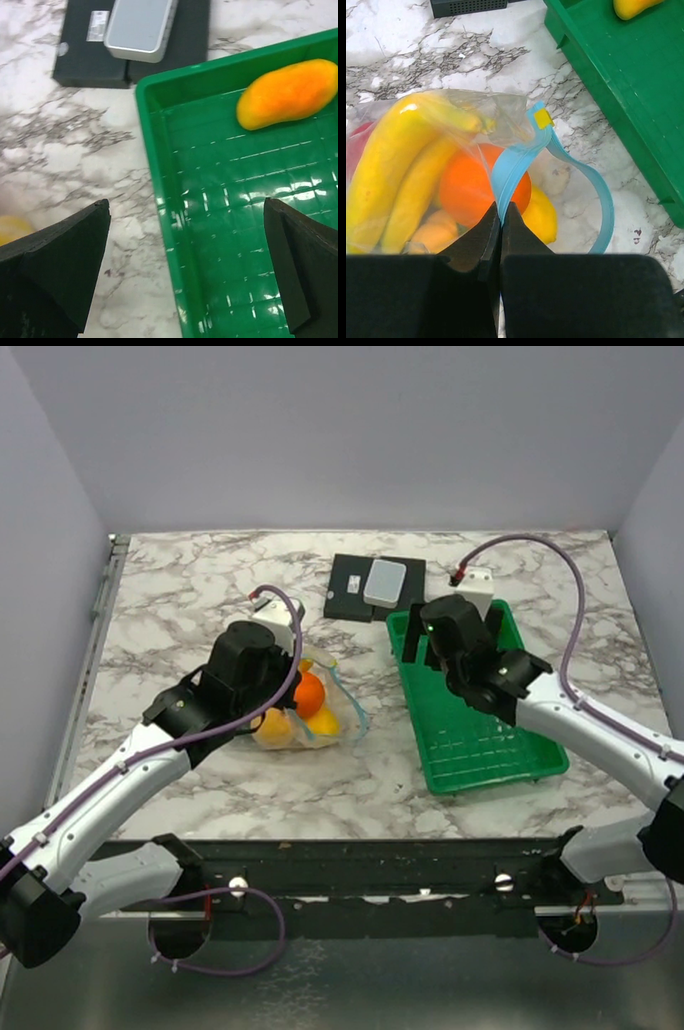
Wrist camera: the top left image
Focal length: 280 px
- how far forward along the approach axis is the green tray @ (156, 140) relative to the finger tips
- Still 13.6 centimeters.
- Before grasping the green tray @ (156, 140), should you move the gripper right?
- no
